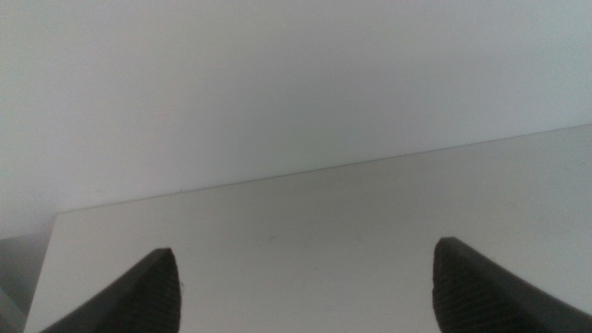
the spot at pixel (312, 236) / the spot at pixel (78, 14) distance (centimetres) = 39
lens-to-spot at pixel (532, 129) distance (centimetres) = 72
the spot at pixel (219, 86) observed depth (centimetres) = 56
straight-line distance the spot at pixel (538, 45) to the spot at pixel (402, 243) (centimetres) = 36
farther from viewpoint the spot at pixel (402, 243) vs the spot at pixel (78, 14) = spot at pixel (402, 243)
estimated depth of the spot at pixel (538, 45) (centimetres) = 62
